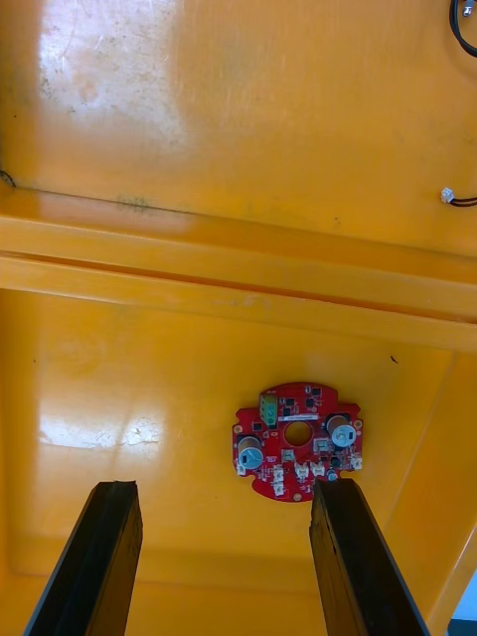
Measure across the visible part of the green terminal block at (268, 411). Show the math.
True size: about 2.1 cm
Opposite edges: (268, 394), (268, 425)
Apparent size = 425 - 394 = 31 px
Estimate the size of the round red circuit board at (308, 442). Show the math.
True size: about 9.1 cm
Opposite edges: (233, 442), (362, 442)
Apparent size = 362 - 233 = 129 px
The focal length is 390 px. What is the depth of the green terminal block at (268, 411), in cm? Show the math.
Depth = focal length * true size / apparent size = 390 * 2.1 / 31 = 26.4 cm
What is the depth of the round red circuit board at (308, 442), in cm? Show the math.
Depth = focal length * true size / apparent size = 390 * 9.1 / 129 = 27.5 cm
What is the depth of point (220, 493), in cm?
29.8
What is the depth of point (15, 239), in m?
0.17
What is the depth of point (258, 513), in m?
0.31
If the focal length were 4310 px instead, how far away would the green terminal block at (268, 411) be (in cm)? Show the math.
Depth = focal length * true size / apparent size = 4310 * 2.1 / 31 = 292.0 cm
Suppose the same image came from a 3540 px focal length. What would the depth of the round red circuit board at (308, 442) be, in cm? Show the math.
Depth = focal length * true size / apparent size = 3540 * 9.1 / 129 = 249.7 cm
